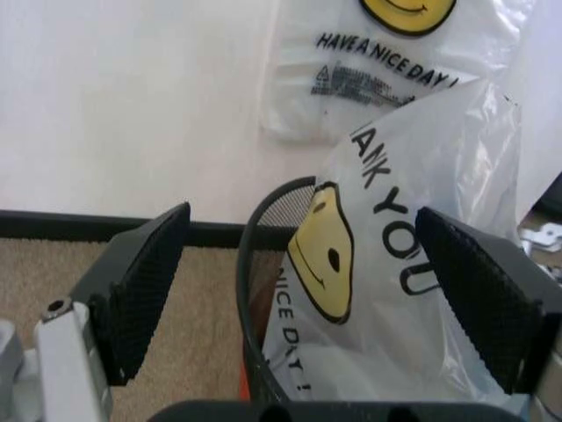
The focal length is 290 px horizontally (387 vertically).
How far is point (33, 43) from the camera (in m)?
0.355
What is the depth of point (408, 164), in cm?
21.1
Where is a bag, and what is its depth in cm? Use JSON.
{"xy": [349, 61], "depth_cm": 41.4}
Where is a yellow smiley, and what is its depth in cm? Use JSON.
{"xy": [320, 246], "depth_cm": 27.2}
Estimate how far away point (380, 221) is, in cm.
21.8
